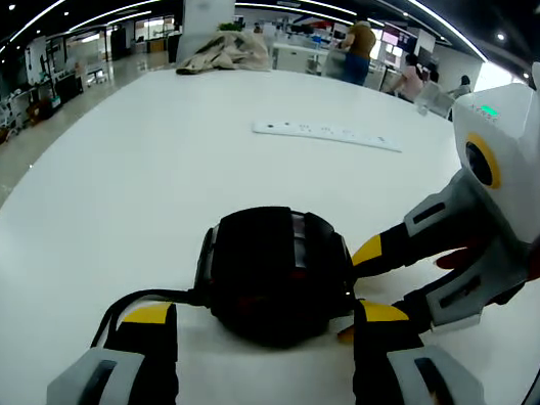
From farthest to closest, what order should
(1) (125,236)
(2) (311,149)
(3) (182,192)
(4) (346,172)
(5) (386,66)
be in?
(5) (386,66) > (2) (311,149) > (4) (346,172) > (3) (182,192) > (1) (125,236)

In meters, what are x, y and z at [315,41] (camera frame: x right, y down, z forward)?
(1.071, -3.878, 4.088)

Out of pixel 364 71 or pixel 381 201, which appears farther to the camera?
pixel 364 71

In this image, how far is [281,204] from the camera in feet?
0.752

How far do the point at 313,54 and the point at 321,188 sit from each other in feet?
10.708

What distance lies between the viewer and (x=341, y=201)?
24.3 centimetres

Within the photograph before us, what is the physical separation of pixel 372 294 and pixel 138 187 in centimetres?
26.9

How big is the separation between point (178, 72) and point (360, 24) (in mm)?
2631

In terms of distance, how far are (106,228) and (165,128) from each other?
0.215m

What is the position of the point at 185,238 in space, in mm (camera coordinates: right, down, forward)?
(-76, 33, 184)

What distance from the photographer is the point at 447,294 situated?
0.088m

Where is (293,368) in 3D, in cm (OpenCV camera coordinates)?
(1.5, 11.5, 11.7)

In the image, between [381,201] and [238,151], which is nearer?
[381,201]

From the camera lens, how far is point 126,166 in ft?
0.809

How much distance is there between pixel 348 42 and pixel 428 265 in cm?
299.7

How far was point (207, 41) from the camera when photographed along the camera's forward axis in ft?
2.665

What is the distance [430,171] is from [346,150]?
196 mm

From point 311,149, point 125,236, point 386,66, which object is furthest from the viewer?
point 386,66

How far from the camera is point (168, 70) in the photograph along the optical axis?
69.8cm

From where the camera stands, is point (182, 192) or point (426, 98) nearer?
point (182, 192)

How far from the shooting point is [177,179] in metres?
0.238

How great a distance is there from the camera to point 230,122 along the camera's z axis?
359 millimetres

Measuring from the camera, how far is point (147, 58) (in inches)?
157.23
